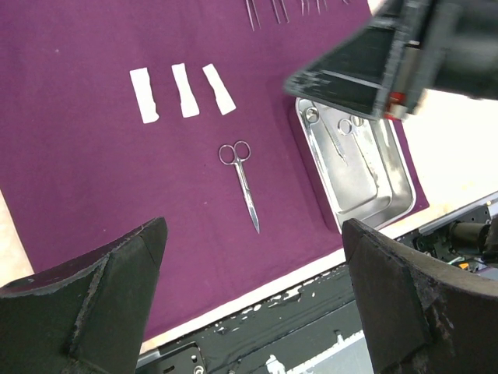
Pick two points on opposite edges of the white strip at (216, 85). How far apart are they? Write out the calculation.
Real size ≈ 7.2 cm
Edges: (206, 65), (229, 111)
Size in pixels = √((229 − 206)² + (111 − 65)²) = 51 px
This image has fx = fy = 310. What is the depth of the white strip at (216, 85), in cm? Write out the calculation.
Depth = focal length × real size / size in pixels = 310 × 7.2 / 51 = 43.8 cm
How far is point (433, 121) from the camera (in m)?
0.58
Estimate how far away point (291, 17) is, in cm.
48.3
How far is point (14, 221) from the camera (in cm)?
35.8
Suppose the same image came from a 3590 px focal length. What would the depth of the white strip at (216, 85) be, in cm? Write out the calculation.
Depth = focal length × real size / size in pixels = 3590 × 7.2 / 51 = 506.8 cm
